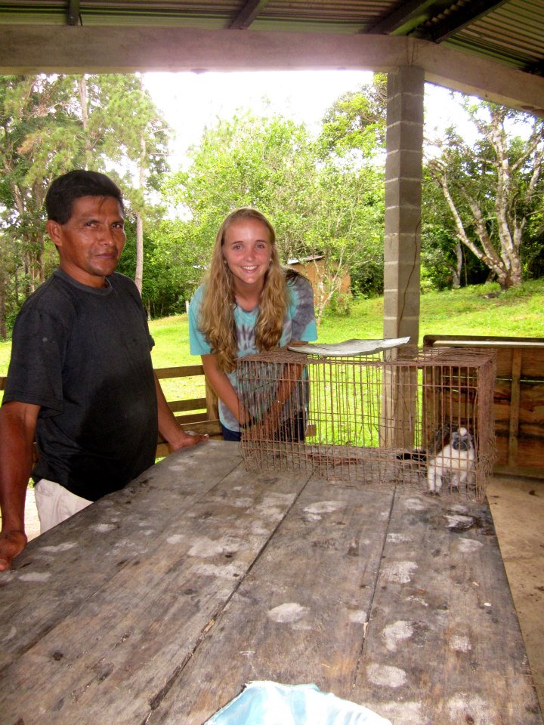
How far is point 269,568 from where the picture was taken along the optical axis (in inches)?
44.6

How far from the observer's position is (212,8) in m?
3.73

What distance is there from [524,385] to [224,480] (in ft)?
10.5

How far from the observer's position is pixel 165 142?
46.6 ft

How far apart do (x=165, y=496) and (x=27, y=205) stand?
14629 millimetres

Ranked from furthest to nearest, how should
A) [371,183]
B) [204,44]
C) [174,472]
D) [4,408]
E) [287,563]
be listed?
1. [371,183]
2. [204,44]
3. [174,472]
4. [4,408]
5. [287,563]

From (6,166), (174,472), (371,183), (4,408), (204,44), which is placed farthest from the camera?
(6,166)

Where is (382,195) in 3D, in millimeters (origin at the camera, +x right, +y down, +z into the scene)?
(2559, -3869, 12133)

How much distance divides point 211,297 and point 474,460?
1135 millimetres

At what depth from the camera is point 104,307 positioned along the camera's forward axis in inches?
66.6

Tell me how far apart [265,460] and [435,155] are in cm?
1287

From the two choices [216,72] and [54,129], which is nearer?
[216,72]

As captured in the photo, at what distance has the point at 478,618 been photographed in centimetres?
94

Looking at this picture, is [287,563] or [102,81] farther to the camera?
[102,81]

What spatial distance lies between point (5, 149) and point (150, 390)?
48.3 feet

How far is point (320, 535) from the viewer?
4.22 feet

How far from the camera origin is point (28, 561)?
1183 mm

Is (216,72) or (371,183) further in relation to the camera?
(371,183)

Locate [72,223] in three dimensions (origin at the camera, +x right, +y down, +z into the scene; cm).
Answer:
(-63, -44, 164)

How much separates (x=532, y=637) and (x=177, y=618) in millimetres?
2158

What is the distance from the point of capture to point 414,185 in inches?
178

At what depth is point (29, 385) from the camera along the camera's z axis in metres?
1.39

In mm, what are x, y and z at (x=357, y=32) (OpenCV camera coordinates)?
(714, -2744, 4367)
